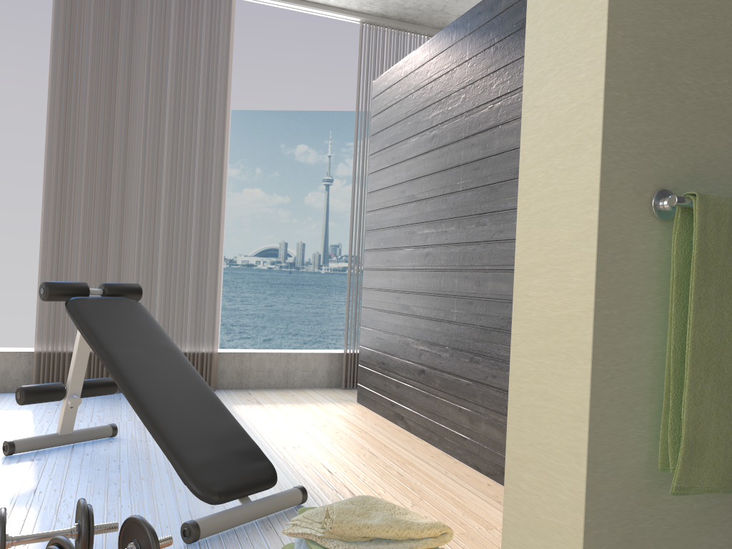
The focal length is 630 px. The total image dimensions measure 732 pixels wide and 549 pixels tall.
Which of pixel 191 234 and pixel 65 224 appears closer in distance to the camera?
pixel 65 224

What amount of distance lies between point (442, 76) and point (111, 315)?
200 centimetres

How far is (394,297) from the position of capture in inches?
146

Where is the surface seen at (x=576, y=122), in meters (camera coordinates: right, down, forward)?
(0.32, -0.23, 0.95)

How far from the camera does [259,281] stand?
34.7 metres

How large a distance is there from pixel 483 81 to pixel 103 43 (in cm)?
257

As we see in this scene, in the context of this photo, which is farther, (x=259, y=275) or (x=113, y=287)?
(x=259, y=275)

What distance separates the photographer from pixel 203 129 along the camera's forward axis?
4278 millimetres

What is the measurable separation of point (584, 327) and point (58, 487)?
2.14 metres

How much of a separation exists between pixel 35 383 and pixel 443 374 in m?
2.57

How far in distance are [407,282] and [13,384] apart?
8.37 ft

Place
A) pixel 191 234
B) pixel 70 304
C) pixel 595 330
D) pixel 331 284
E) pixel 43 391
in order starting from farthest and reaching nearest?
1. pixel 331 284
2. pixel 191 234
3. pixel 43 391
4. pixel 70 304
5. pixel 595 330

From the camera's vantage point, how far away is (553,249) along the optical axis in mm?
984

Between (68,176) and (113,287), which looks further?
(68,176)

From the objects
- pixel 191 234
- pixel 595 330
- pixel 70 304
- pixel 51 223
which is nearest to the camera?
pixel 595 330

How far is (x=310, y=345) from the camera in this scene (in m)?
34.2

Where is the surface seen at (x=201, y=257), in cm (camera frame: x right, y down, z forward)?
(-111, -11, 430)

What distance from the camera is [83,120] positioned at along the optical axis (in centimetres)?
404

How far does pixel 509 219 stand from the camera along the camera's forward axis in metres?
2.65

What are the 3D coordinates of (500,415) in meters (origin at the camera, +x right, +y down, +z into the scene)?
(0.56, 0.59, 2.65)

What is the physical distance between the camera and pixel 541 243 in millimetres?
1015

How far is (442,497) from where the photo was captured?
95.7 inches

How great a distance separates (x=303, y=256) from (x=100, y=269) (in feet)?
99.5
